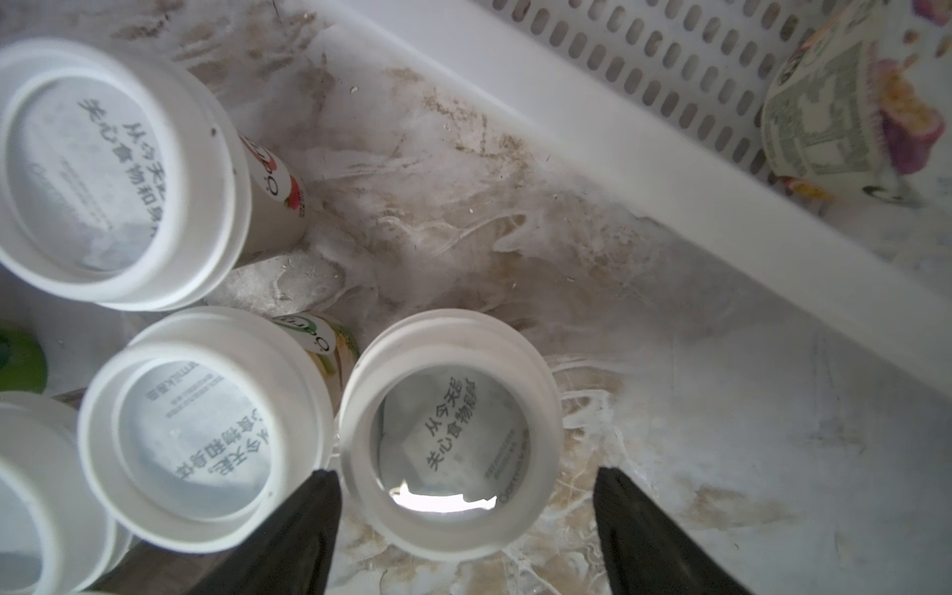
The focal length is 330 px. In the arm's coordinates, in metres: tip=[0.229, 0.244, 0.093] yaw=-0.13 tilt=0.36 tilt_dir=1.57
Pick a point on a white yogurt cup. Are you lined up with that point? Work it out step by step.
White yogurt cup: pixel (447, 457)
Where the gripper would land: (472, 467)
Gap right in the image ≈ -0.007 m
Gap up in the image ≈ 0.002 m
Image right, in the arm's axes = (cos(yaw), sin(yaw)) = (cos(-0.13), sin(-0.13)) = (0.992, -0.130)
Image up, in the arm's axes = (-sin(yaw), cos(yaw)) = (0.130, 0.992)
Move = gap right · image right + gap up · image up = -0.007 · (0.992, -0.130) + 0.002 · (0.130, 0.992) = (-0.007, 0.003) m
Goal = tip + move = (0.229, 0.244) + (-0.007, 0.003) = (0.222, 0.247) m
Distance to move = √((-0.007)² + 0.003²) = 0.008 m
Lined up (within 0.02 m)? 0.008 < 0.02, so yes
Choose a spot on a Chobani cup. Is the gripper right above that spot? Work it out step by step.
Chobani cup: pixel (144, 199)
Where the gripper would land: (472, 467)
Gap right in the image ≈ -0.100 m
Gap up in the image ≈ 0.076 m
Image right, in the arm's axes = (cos(yaw), sin(yaw)) = (cos(-0.13), sin(-0.13)) = (0.992, -0.130)
Image up, in the arm's axes = (-sin(yaw), cos(yaw)) = (0.130, 0.992)
Move = gap right · image right + gap up · image up = -0.100 · (0.992, -0.130) + 0.076 · (0.130, 0.992) = (-0.089, 0.088) m
Goal = tip + move = (0.229, 0.244) + (-0.089, 0.088) = (0.140, 0.332) m
Distance to move = √((-0.089)² + 0.088²) = 0.125 m
Lined up (within 0.02 m)? 0.125 ≥ 0.02, so no
